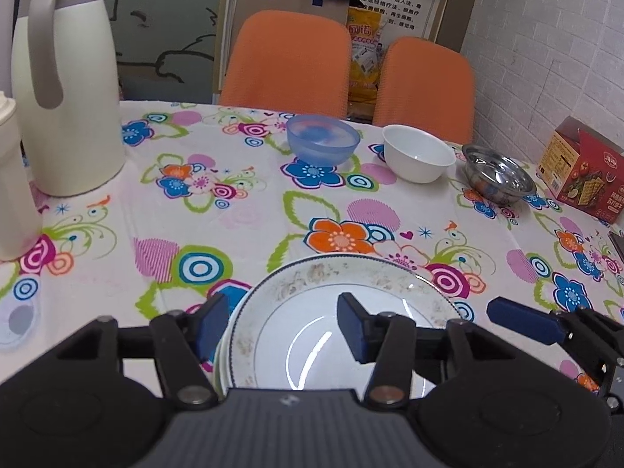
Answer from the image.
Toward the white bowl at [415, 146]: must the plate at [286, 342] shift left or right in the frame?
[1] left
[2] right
2
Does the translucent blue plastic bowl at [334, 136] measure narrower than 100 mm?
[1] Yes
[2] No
1
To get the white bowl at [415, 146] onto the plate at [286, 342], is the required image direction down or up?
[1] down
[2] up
1
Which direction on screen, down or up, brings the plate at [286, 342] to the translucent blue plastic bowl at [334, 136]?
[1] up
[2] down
1
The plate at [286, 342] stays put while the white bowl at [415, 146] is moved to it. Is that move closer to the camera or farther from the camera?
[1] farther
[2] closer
2
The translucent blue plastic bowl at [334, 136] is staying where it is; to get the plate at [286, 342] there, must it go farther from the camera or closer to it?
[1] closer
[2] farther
2
